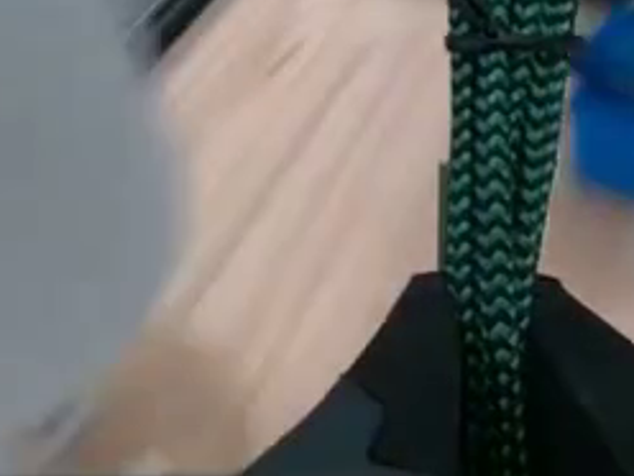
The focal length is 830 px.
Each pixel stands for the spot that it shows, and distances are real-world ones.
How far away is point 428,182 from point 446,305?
41.5cm

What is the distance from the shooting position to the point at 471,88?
0.08 m

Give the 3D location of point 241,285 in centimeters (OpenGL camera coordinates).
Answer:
(-4.0, -2.5, -46.8)

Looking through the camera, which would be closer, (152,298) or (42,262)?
(42,262)

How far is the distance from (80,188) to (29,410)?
2.42 inches

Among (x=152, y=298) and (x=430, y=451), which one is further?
(x=152, y=298)

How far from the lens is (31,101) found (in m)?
0.19

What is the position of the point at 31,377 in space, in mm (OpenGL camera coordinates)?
(-71, -35, -223)

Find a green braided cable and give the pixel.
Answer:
[502, 14]

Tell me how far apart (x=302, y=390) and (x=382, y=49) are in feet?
0.90

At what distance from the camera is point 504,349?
8.7 centimetres

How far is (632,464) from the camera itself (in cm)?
6.0

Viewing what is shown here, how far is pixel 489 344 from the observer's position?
0.09 metres

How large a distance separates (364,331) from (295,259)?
2.49 inches

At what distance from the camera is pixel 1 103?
0.18m

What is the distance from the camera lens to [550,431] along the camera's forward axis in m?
0.08

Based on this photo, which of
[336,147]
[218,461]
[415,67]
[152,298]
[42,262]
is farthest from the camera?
[415,67]

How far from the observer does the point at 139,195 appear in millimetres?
244
